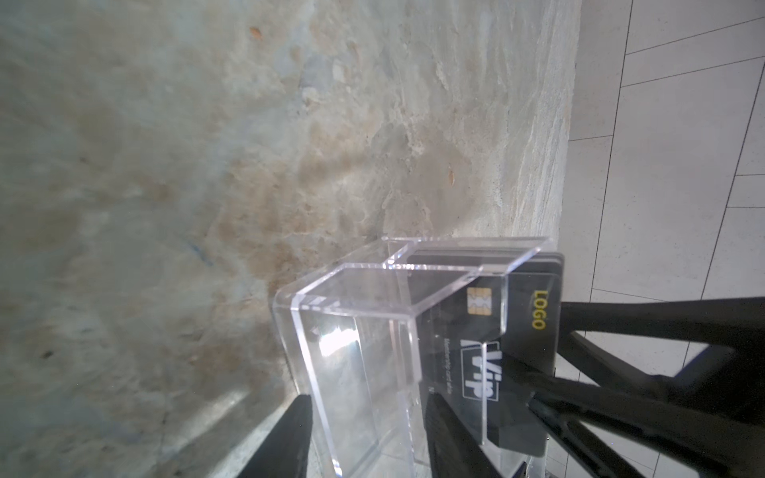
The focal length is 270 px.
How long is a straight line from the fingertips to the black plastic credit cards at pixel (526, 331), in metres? 0.063m
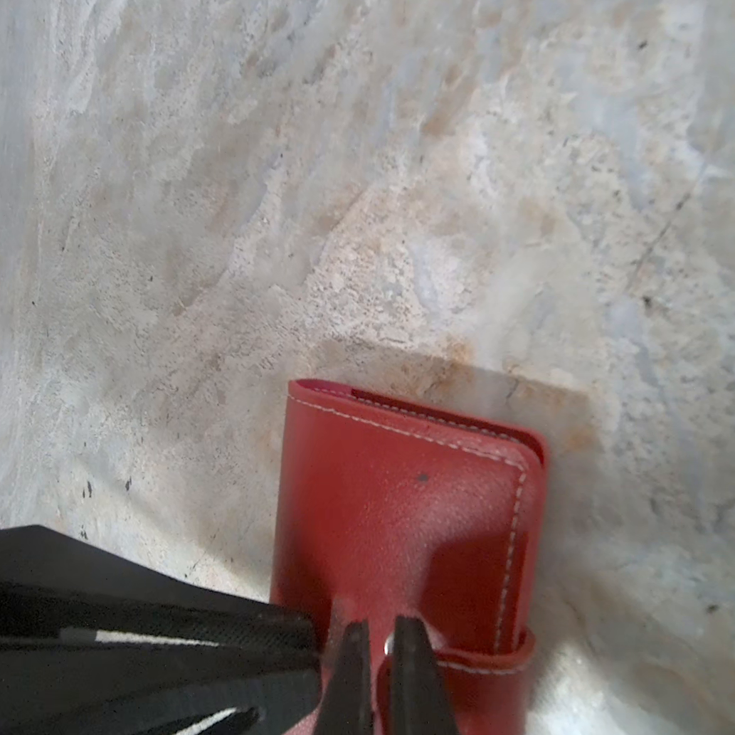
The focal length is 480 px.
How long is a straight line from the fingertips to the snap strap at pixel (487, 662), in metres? 0.021m
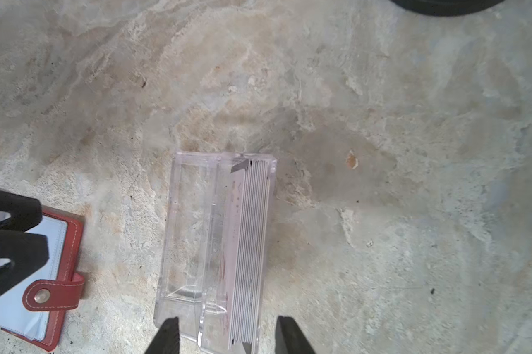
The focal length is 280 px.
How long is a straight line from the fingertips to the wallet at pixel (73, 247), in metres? 0.195m
